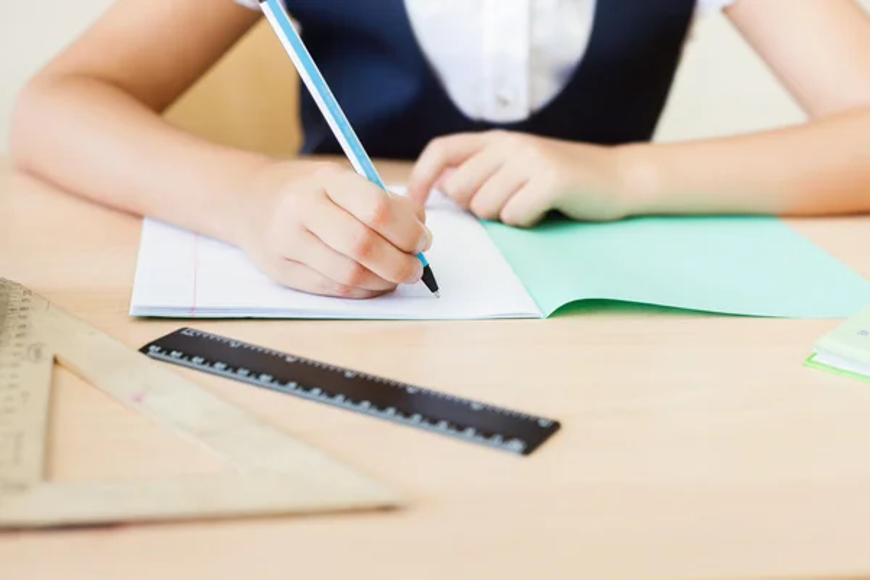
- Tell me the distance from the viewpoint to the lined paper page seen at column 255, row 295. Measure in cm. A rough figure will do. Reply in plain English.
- The lined paper page seen at column 255, row 295 lies at roughly 65 centimetres from the camera.
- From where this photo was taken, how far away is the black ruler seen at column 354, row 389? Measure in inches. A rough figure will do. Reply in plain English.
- The camera is separated from the black ruler seen at column 354, row 389 by 23 inches.
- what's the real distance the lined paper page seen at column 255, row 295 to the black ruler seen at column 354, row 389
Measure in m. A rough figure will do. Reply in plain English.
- The lined paper page seen at column 255, row 295 and the black ruler seen at column 354, row 389 sit about 0.10 metres from each other.
